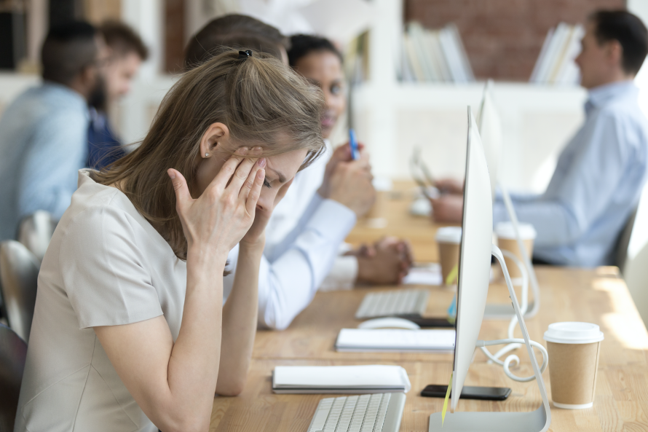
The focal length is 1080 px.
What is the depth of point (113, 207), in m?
1.554
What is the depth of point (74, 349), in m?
1.610
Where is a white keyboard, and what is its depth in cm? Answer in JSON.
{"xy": [357, 418], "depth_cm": 158.4}
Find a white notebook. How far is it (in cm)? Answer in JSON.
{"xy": [341, 379], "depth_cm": 175.8}
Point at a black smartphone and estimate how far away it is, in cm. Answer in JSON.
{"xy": [469, 392], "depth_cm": 171.0}
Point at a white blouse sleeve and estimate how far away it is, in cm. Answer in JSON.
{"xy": [106, 269], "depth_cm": 151.7}
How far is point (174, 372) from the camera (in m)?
1.514
